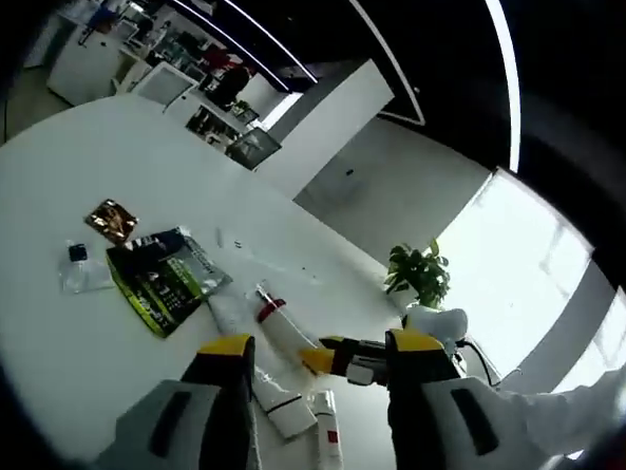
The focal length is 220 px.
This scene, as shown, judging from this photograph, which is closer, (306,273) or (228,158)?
(306,273)

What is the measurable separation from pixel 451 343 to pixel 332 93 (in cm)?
291.4

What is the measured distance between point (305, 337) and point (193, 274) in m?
0.165

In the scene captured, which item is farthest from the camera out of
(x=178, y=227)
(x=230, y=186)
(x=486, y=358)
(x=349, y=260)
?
(x=486, y=358)

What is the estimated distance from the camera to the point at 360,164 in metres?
3.547

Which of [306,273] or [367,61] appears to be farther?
[367,61]

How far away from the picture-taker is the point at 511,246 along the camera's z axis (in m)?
1.750

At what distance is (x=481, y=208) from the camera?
84.01 inches

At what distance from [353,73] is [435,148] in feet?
5.289

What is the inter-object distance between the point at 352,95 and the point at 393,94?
738 millimetres

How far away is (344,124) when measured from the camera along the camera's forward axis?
2751 mm

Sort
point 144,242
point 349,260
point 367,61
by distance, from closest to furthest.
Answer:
point 144,242 < point 349,260 < point 367,61

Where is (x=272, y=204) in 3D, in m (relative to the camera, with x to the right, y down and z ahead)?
(-0.147, -0.111, 0.801)

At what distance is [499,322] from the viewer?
1.570 m

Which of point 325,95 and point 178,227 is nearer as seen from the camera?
point 178,227

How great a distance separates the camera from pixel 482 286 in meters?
1.853

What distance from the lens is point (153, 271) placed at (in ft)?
0.666

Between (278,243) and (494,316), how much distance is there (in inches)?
94.78

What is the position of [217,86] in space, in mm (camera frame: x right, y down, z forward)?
(-1801, -2739, 3184)

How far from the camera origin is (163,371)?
0.132 metres

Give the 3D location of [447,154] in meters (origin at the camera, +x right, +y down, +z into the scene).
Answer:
(1.905, -1.146, 2.617)

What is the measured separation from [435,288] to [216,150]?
111.3cm

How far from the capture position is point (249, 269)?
0.371m
